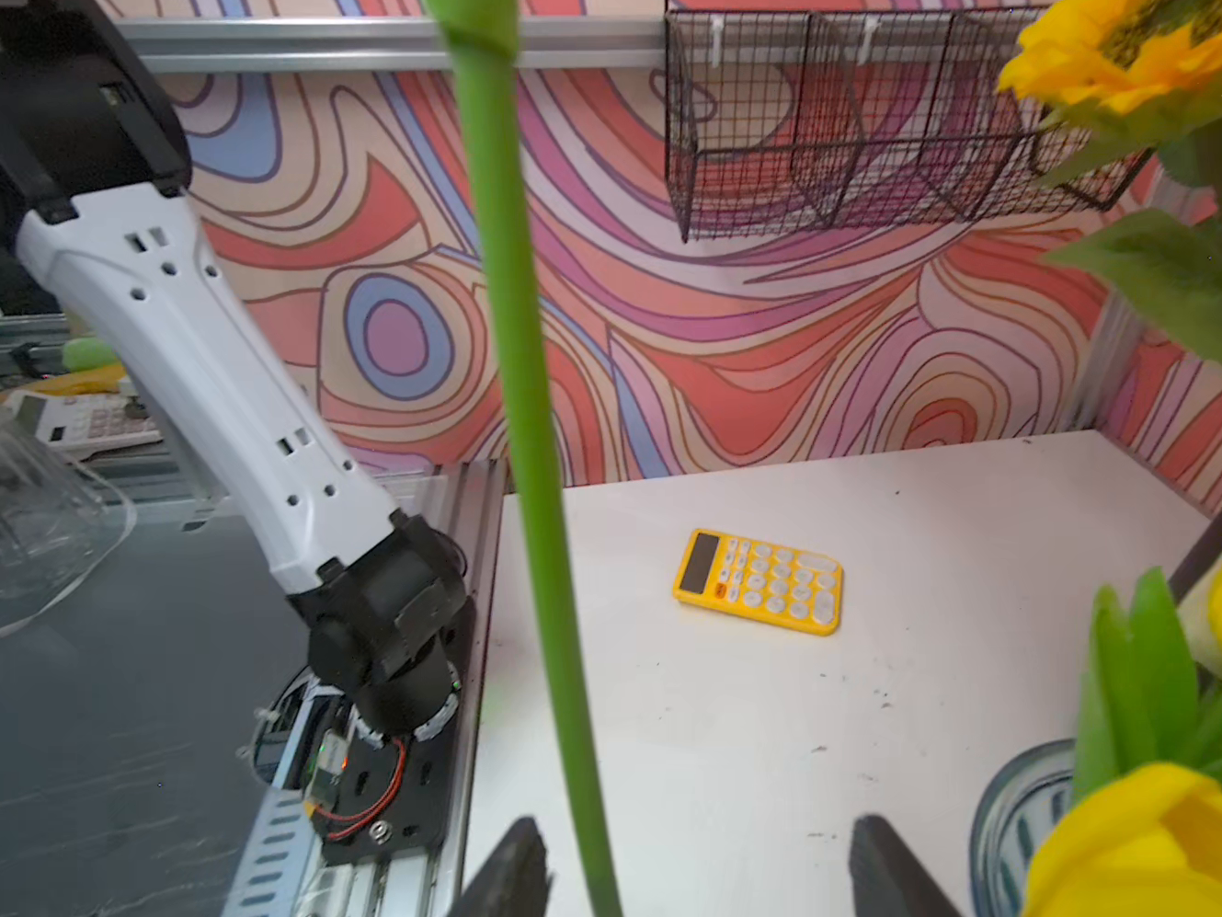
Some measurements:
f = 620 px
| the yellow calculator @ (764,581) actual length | 13.9 cm |
